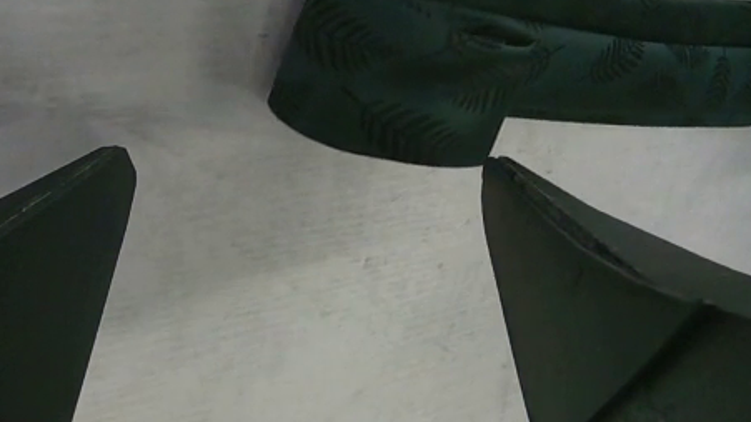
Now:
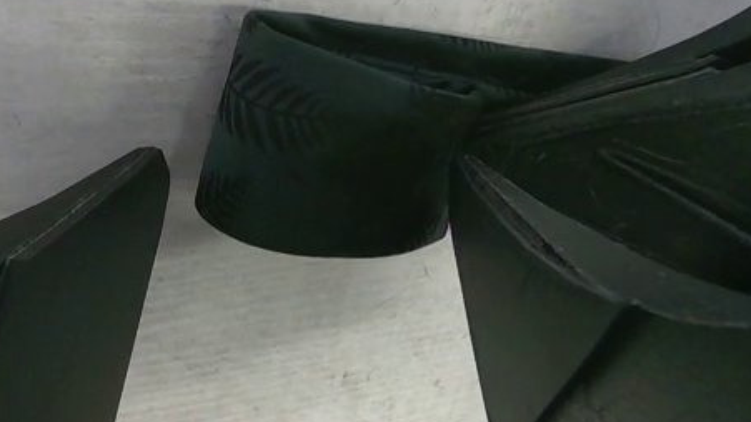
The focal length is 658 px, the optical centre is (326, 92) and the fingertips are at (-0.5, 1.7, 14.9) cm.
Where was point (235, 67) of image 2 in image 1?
[309, 1]
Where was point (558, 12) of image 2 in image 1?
out of view
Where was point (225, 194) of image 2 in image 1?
[292, 97]
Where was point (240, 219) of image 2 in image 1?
[303, 118]
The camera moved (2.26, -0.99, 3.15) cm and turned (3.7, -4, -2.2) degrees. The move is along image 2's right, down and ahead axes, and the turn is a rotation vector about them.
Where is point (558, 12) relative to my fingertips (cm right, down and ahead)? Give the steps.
In image 1: out of view, so can't triangulate
Estimated depth ~ 19.0 cm
Right of the camera = (x - centre x) * depth / focal length = (558 - 326) * 19.0 / 658 = 6.7 cm
Down from the camera = (y - centre y) * depth / focal length = (12 - 92) * 19.0 / 658 = -2.3 cm
From the fingertips = (right, down, depth) - fingertips = (6.7, -2.3, 19.0) - (-0.5, 1.7, 14.9) = (7.2, -4.0, 4.1) cm
Between the fingers? no
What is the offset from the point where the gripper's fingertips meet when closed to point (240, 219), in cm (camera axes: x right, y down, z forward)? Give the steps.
In image 1: (303, 118)
Lens distortion: small
Corrected for the turn = (303, 118) rotated by (-3.7, 4, 2.2) degrees = (347, 161)
Shift in x = 347 - 240 = 107 px
Pixels from centre = 347 - 326 = 21 px
Depth = (focal length * move right - pixels from centre * move ahead) / shift = (658 * 2.26 - 21 * 3.15) / 107 = (1487.08 - 66.15) / 107 = 1420.93 / 107 = 13.3 cm
Right of the camera = (x - centre x) * depth / focal length = (240 - 326) * 13.3 / 658 = -1.7 cm
Down from the camera = (y - centre y) * depth / focal length = (219 - 92) * 13.3 / 658 = 2.6 cm
From the fingertips = (right, down, depth) - fingertips = (-1.7, 2.6, 13.3) - (-0.5, 1.7, 14.9) = (-1.2, 0.9, -1.6) cm
Between the fingers? yes
